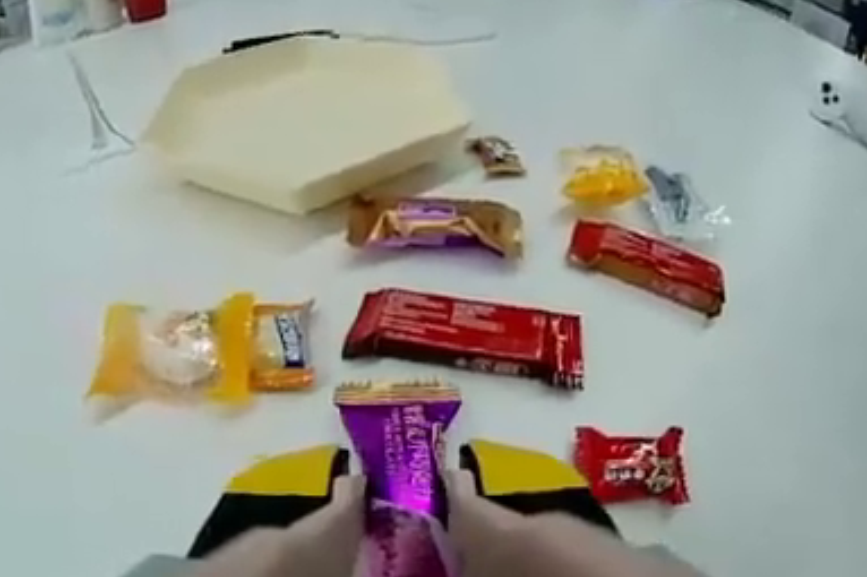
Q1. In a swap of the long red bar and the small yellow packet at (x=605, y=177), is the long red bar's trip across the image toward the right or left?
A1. right

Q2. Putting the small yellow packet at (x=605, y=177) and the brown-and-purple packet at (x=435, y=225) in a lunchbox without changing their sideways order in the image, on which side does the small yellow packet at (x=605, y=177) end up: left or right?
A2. right

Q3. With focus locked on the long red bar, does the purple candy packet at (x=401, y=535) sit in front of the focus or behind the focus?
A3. in front of the focus

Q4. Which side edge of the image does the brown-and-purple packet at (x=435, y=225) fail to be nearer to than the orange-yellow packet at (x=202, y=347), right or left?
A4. left

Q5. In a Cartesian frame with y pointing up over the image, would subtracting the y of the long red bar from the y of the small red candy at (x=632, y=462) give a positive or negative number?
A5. negative

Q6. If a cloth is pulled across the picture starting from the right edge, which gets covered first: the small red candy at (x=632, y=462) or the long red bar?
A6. the small red candy

